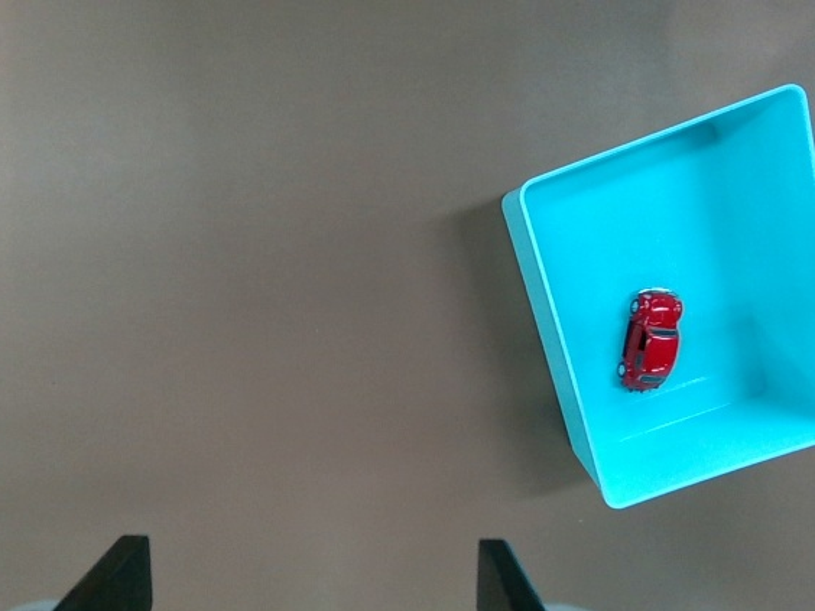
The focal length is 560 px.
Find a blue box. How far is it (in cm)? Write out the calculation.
Location: (546, 319)
Endpoints: (648, 136), (745, 467)
Span in the image = √((745 - 648)² + (467 - 136)²) = 345 px
Real span ≈ 31.3 cm
Depth = focal length × real span / span in the image = 560 × 31.3 / 345 = 50.8 cm
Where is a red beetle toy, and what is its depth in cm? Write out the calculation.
Location: (650, 341)
Endpoints: (643, 390), (662, 290)
Span in the image = √((662 - 643)² + (390 - 290)²) = 102 px
Real span ≈ 10.0 cm
Depth = focal length × real span / span in the image = 560 × 10.0 / 102 = 54.9 cm
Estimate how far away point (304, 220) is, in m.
0.538
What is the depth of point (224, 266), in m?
0.548
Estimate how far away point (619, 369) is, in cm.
56.8
